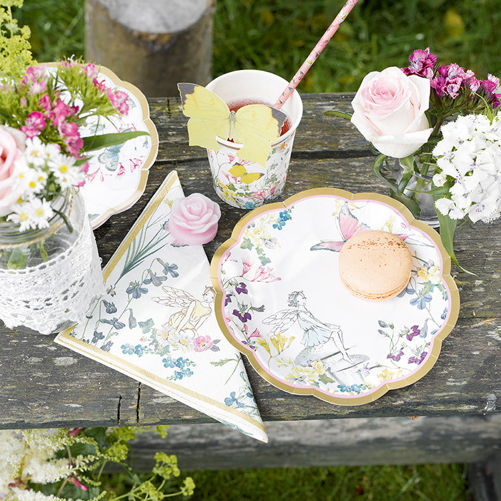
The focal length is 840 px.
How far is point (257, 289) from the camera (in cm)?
60.9
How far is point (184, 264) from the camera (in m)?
0.623
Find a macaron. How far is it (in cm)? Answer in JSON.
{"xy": [375, 265], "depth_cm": 59.2}
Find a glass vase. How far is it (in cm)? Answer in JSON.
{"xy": [419, 194], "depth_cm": 61.7}
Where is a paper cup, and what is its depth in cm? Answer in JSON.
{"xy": [230, 149], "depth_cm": 58.6}
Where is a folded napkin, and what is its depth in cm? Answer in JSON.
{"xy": [167, 321], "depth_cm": 60.1}
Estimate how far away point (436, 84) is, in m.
0.551
